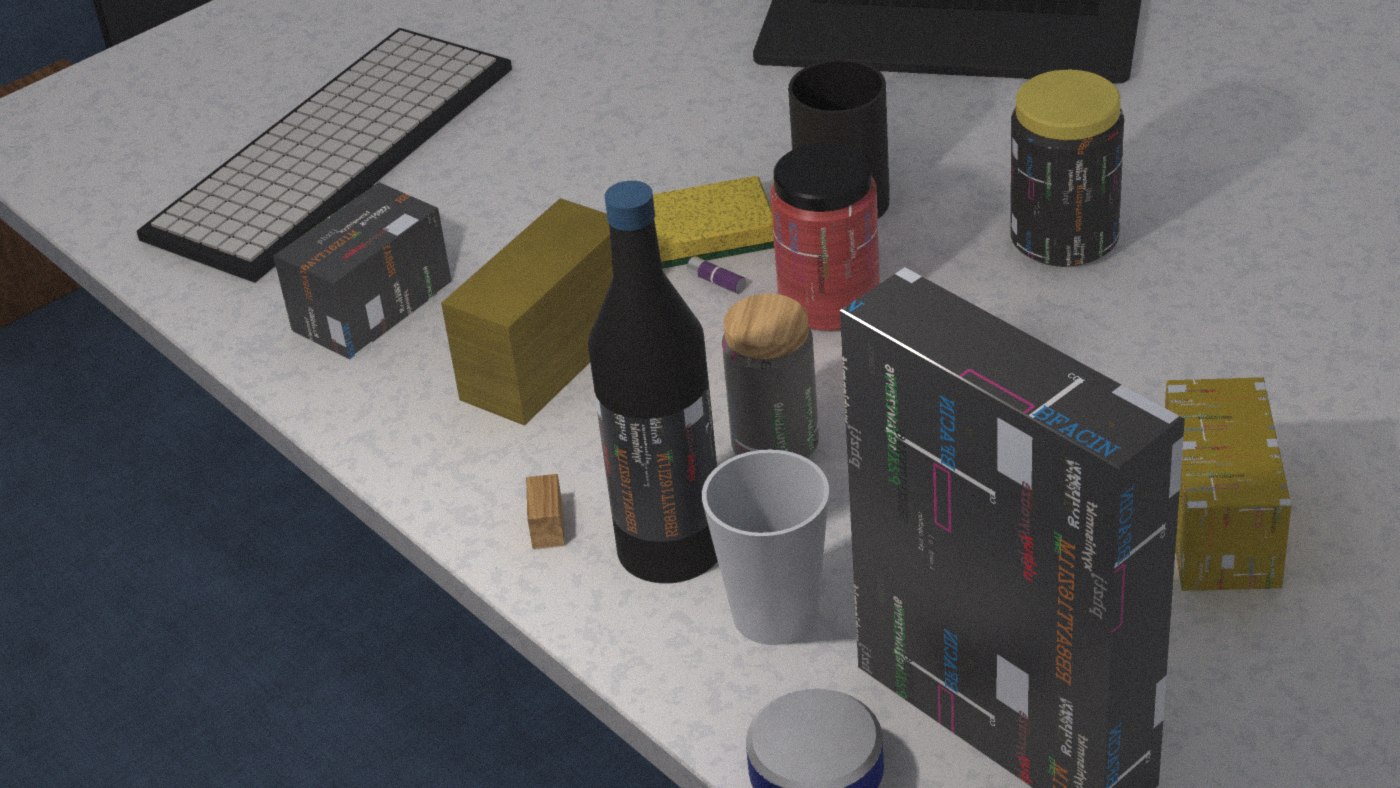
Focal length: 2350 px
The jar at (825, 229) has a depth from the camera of 1.75 metres.
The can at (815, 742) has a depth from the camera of 1.45 metres.
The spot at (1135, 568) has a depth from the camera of 1.30 metres.
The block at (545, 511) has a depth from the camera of 1.64 metres.
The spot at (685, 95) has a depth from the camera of 2.09 metres.
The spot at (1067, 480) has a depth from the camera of 1.27 metres.
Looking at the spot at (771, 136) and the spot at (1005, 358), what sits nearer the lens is the spot at (1005, 358).
